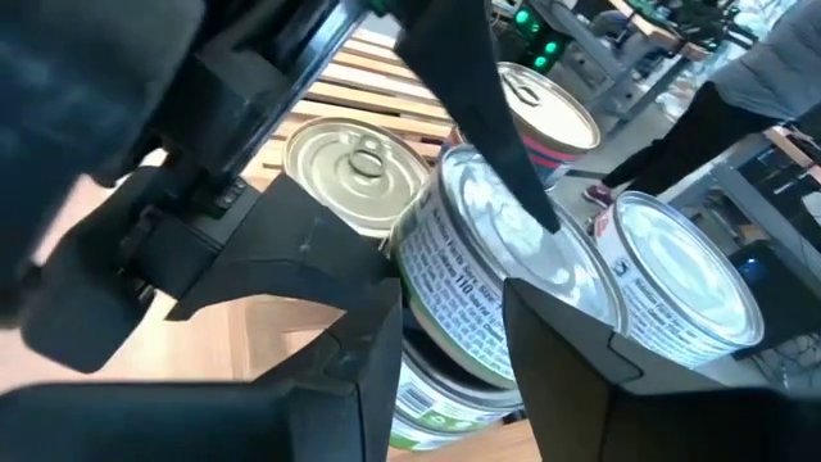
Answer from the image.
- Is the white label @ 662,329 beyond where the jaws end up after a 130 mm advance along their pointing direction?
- No.
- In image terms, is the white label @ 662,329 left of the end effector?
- No.
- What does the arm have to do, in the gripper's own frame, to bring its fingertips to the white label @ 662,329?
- Right by 99 mm, down by 47 mm, forward by 56 mm.
